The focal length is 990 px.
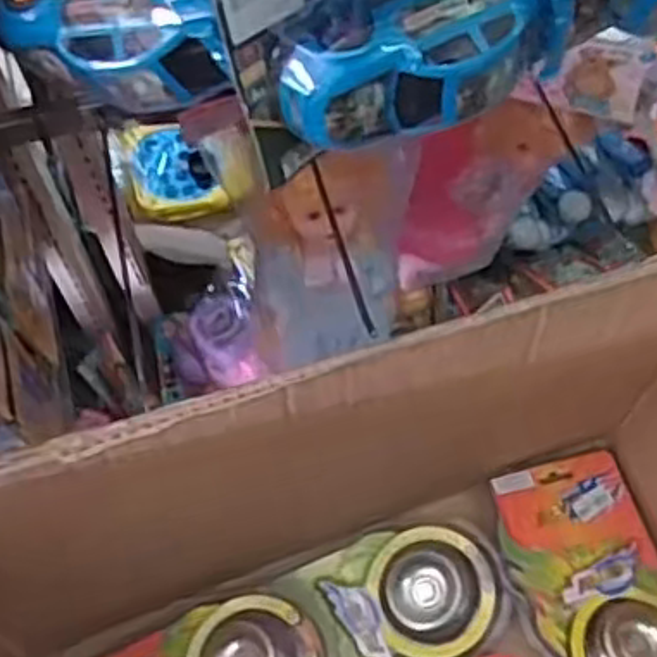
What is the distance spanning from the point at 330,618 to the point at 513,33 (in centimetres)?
41.6

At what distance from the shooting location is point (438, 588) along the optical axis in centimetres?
68.2

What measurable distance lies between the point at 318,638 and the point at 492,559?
132mm

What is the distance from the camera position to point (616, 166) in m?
1.40

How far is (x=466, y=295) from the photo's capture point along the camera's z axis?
132.9 centimetres

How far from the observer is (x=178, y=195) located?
1476mm

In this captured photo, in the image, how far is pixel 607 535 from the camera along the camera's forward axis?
0.71 metres

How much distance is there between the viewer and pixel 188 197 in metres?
1.48

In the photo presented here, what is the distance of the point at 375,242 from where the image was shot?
3.025 ft

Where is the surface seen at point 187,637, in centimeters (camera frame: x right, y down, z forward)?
(-9.4, 20.7, 68.1)

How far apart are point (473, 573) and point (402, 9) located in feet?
1.30

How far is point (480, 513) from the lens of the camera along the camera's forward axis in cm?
72.3

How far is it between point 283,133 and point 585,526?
371 millimetres

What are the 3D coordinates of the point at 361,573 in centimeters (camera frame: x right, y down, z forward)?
(2.4, 17.3, 71.2)

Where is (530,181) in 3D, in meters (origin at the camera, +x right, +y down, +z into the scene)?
(0.204, -0.148, 0.979)

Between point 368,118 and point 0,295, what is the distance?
41.9 centimetres

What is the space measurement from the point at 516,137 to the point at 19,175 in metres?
0.49

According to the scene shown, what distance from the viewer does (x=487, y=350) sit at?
0.51 m
